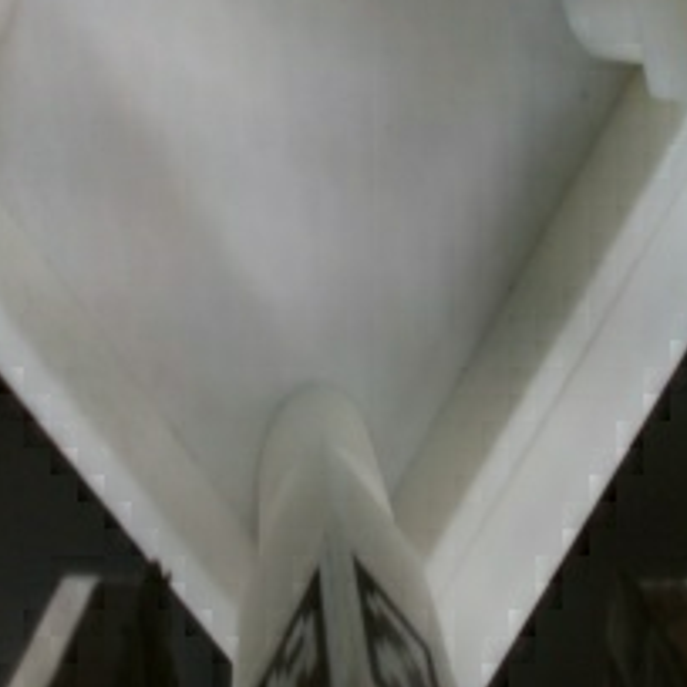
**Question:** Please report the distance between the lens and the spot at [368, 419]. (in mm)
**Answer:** 152 millimetres

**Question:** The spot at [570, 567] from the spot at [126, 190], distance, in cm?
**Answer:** 14.8 centimetres

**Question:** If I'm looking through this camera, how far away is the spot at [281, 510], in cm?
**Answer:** 12.0 centimetres

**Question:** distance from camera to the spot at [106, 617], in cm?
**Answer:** 7.5 centimetres

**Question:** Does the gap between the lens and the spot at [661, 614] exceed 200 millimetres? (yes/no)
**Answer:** no

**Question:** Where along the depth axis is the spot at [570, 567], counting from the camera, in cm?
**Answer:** 17.3 centimetres

